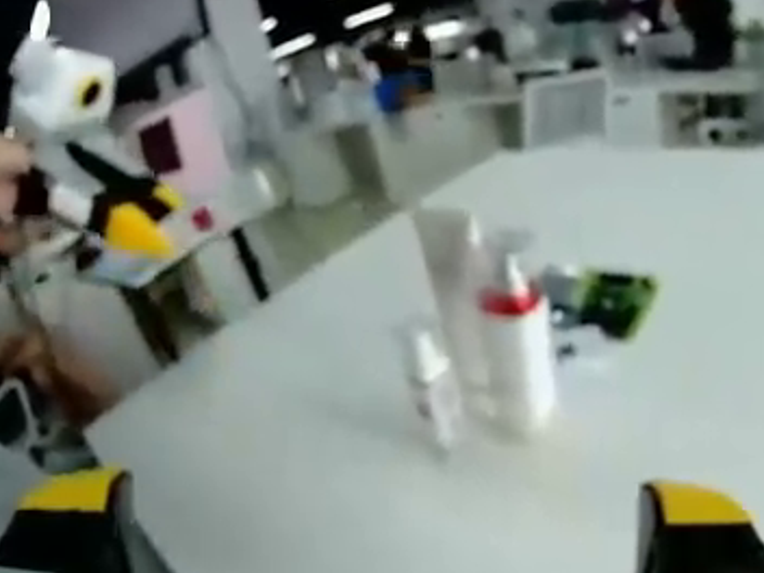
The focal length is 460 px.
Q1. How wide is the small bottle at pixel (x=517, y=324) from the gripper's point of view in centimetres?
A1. I'd say 4.9 cm.

